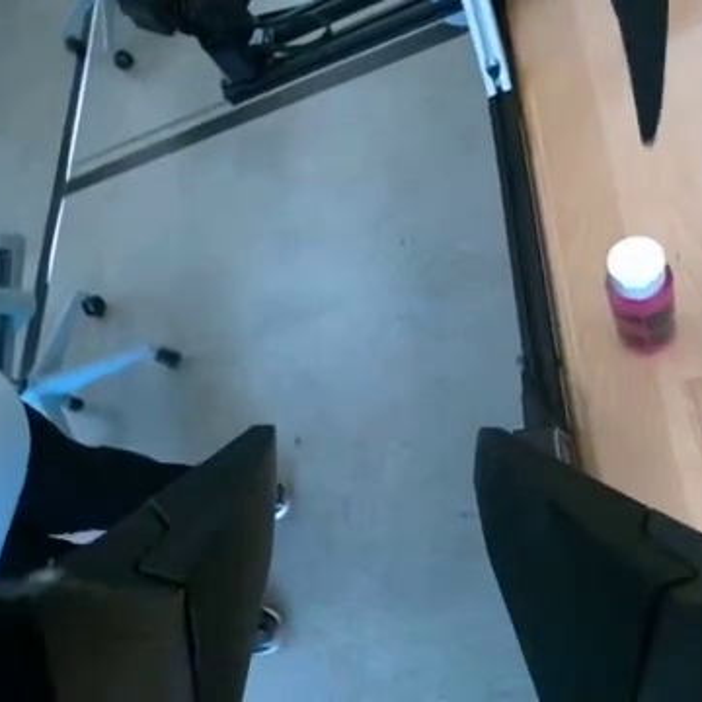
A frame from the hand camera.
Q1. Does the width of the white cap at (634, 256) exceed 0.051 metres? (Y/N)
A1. N

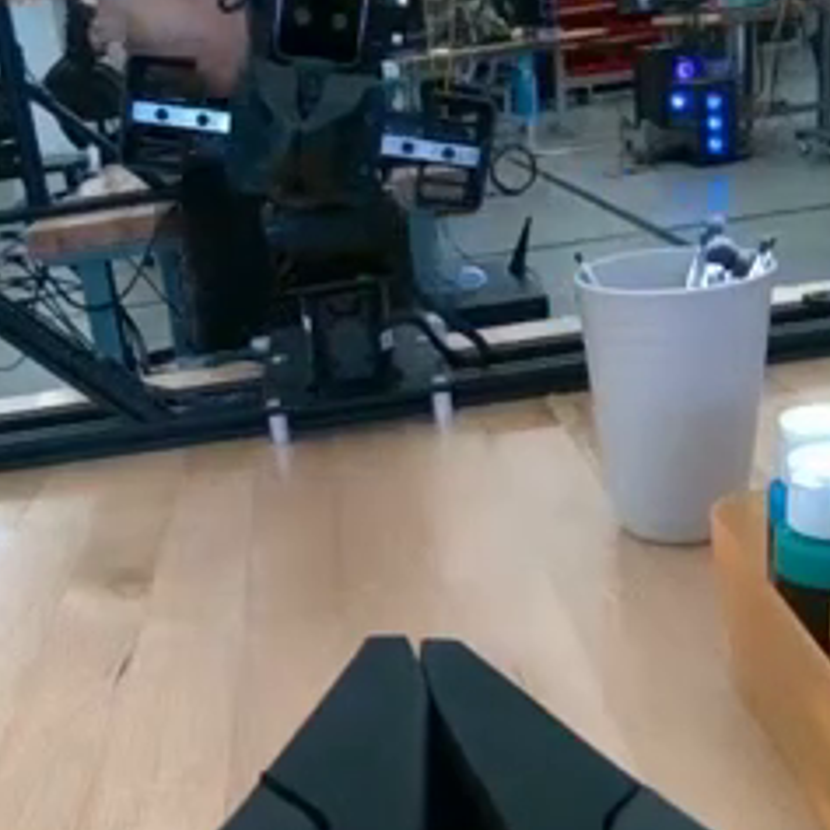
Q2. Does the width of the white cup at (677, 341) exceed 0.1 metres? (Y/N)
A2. N

